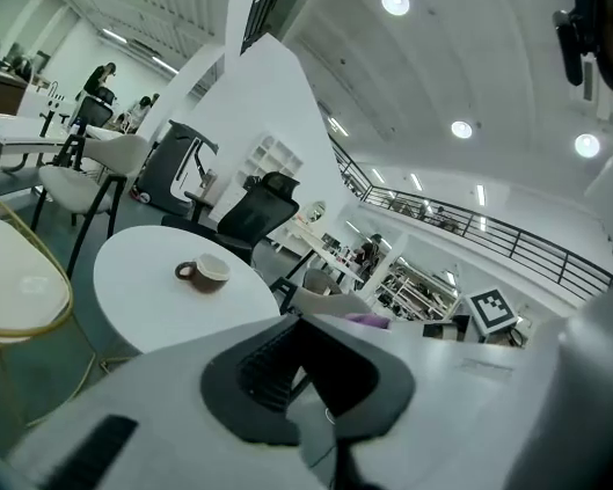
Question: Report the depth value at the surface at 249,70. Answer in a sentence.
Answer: The surface at 249,70 is at a depth of 2.20 m.

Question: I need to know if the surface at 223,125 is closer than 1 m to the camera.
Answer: nope

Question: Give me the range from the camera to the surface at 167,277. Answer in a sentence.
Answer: In camera coordinates, the surface at 167,277 has a depth of 0.35 m.

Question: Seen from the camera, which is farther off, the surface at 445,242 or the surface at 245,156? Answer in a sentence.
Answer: Of the surface at 445,242 and the surface at 245,156, the one with the larger depth is the surface at 445,242.

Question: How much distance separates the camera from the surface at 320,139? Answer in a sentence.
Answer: The distance between the camera and the surface at 320,139 comes out to 3.40 m.

